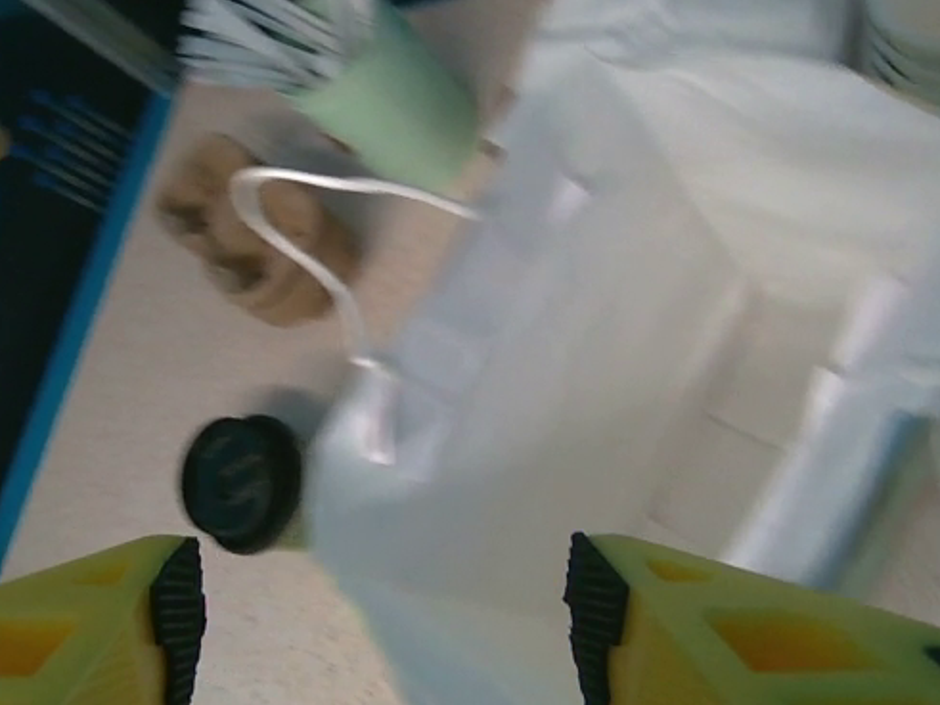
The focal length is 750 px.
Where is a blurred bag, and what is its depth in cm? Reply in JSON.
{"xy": [619, 359], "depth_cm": 36.9}
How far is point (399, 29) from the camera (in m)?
0.55
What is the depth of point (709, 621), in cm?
6.9
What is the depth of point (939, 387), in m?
0.17
